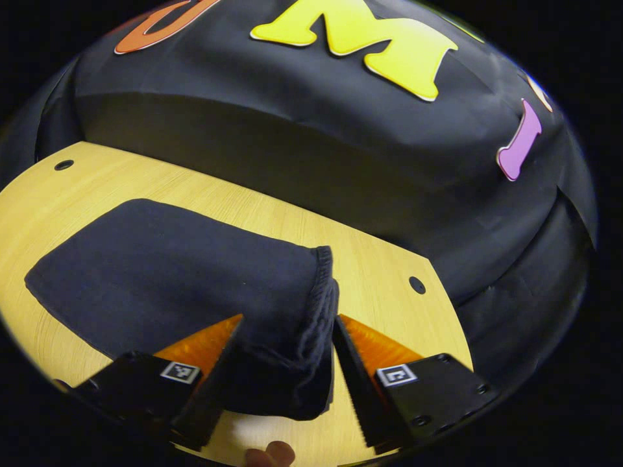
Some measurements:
The pale wooden table located at column 378, row 272 is how far from the camera?
around 0.392m
The spot at pixel column 307, row 167 closer than 0.6m to the lens?
yes
Where along the depth axis is the spot at pixel column 468, row 218, counting from the camera?
around 0.435m
What's the distance to the spot at pixel column 131, row 151 from the camera position?
around 0.312m
how far away is the spot at pixel column 318, row 184 from the camera in this shot
around 0.390m
What's the camera's distance to the spot at pixel column 341, row 107?
around 0.277m
Which is the far one, the spot at pixel column 202, row 117 or the spot at pixel column 244, row 181?
the spot at pixel column 244, row 181
